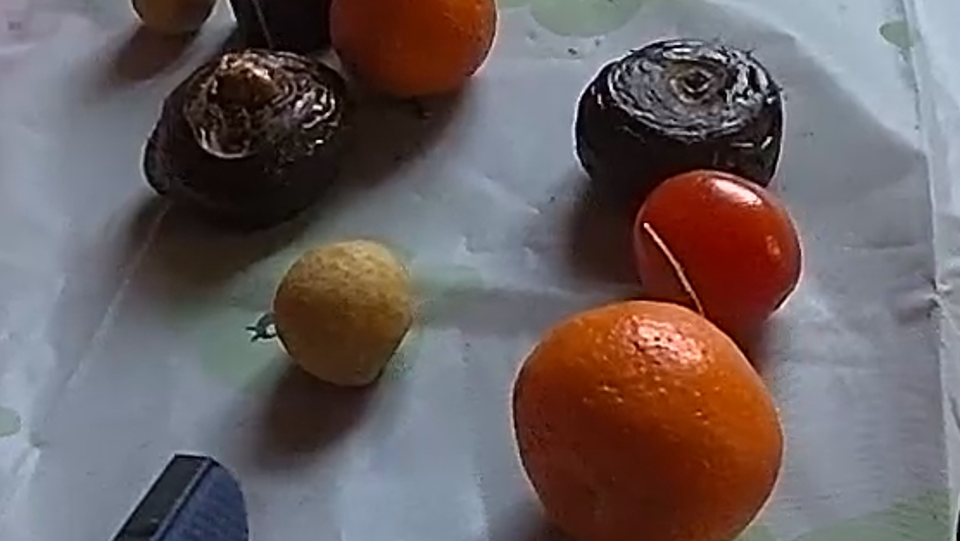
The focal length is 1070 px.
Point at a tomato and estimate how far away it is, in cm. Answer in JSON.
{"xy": [715, 246], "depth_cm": 18.6}
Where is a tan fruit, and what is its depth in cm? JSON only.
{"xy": [346, 310], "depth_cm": 18.3}
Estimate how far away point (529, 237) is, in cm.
21.8
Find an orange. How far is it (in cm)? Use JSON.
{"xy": [644, 432], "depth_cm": 14.1}
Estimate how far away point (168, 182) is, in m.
0.220
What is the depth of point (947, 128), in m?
0.233
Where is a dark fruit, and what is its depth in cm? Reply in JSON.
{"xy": [682, 109], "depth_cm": 21.1}
